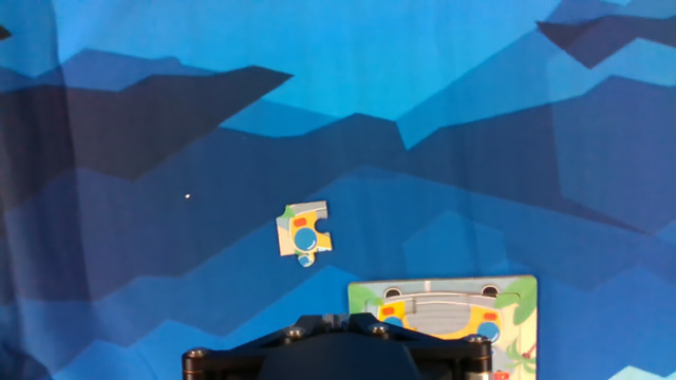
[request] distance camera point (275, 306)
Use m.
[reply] 0.387 m
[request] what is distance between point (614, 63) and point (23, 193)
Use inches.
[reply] 18.1 in
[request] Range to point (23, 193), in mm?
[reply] 376 mm
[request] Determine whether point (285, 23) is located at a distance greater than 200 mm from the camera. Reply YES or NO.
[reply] YES
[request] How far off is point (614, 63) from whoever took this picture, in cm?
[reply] 35.0 cm
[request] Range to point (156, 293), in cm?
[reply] 38.7 cm
